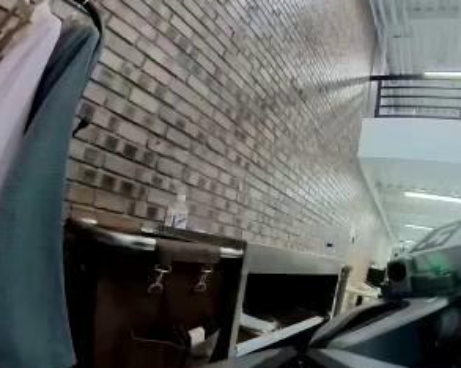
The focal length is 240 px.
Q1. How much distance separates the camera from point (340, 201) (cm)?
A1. 256.9

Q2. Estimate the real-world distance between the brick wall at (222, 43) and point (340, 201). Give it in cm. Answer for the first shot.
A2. 214.0

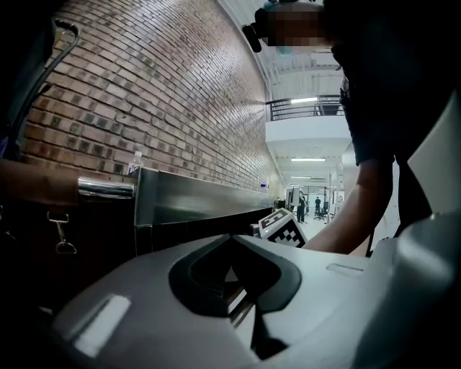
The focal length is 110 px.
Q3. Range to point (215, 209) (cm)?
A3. 24.0

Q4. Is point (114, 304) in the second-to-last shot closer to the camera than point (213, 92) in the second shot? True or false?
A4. true

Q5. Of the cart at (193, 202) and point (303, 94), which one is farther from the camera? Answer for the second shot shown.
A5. point (303, 94)

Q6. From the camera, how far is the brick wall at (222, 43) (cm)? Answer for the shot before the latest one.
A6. 112.3

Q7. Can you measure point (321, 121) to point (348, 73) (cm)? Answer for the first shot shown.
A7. 106.5

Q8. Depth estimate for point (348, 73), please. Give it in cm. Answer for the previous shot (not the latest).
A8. 251.9

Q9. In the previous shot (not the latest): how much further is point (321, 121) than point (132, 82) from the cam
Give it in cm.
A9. 117.8

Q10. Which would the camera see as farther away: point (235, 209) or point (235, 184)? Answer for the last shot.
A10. point (235, 184)

